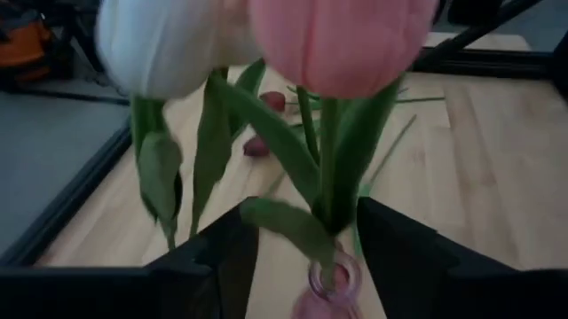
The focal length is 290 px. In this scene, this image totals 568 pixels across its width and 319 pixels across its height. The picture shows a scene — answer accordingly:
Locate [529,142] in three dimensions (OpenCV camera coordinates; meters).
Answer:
(0.373, -0.031, 0.435)

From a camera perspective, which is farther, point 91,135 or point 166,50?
point 91,135

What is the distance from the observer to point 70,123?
75.05 inches

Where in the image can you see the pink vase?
(325,285)

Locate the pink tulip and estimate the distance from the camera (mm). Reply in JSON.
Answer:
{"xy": [342, 43], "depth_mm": 63}

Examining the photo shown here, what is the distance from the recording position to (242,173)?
1.432 ft

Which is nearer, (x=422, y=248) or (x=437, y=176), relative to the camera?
(x=422, y=248)

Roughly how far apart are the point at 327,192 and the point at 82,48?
2.742 meters

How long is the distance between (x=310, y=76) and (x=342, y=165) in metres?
0.042

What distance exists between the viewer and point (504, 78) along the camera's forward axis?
54.5 cm

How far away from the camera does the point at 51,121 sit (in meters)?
1.934

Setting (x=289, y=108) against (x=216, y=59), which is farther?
(x=289, y=108)

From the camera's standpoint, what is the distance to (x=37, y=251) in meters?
0.364

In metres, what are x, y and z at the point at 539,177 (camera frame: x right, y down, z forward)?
(0.349, 0.021, 0.392)

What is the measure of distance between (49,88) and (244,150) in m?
2.568

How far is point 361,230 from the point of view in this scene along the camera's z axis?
0.334ft

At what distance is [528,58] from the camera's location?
1.807 ft

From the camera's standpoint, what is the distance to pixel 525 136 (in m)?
0.444

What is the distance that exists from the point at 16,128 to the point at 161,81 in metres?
2.537
